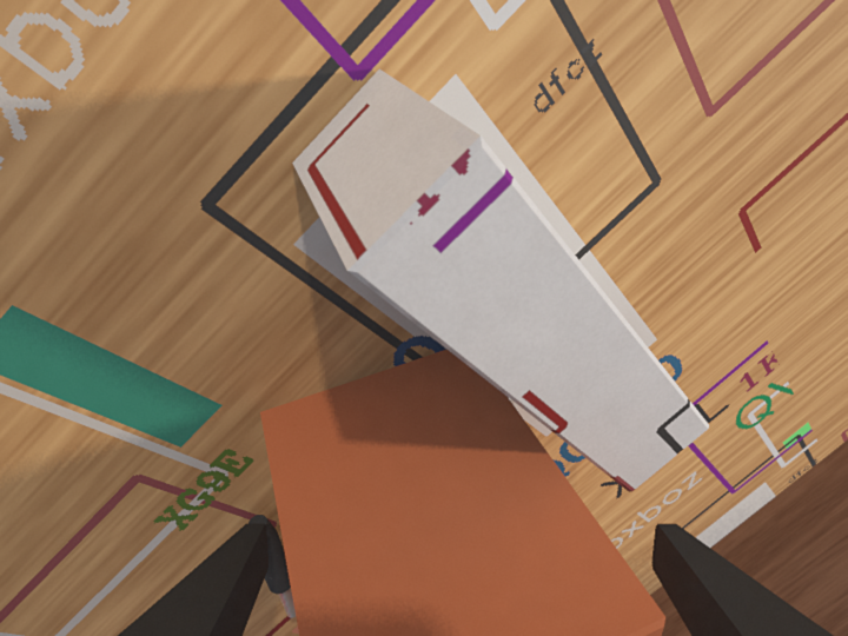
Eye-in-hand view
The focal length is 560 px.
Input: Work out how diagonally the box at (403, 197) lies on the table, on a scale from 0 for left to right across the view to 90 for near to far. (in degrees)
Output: Roughly 49 degrees.
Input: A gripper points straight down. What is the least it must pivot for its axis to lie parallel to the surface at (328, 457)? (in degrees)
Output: Roughly 0 degrees.
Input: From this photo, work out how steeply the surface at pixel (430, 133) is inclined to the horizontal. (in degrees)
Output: Roughly 90 degrees.
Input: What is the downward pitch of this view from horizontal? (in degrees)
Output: Roughly 51 degrees.
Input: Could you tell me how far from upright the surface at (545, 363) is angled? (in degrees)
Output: Roughly 90 degrees.
